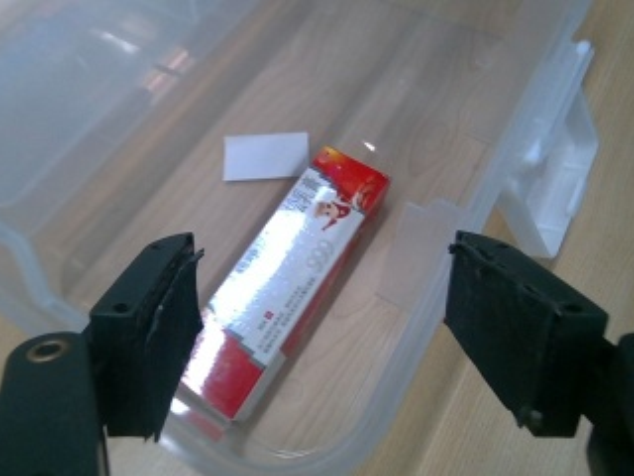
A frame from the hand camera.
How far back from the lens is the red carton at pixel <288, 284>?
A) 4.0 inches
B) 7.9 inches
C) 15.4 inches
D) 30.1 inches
B) 7.9 inches
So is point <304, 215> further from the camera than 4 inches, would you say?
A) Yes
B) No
A) Yes
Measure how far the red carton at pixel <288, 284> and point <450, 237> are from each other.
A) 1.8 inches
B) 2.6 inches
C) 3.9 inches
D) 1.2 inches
C) 3.9 inches
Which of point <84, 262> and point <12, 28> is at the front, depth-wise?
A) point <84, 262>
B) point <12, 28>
A) point <84, 262>
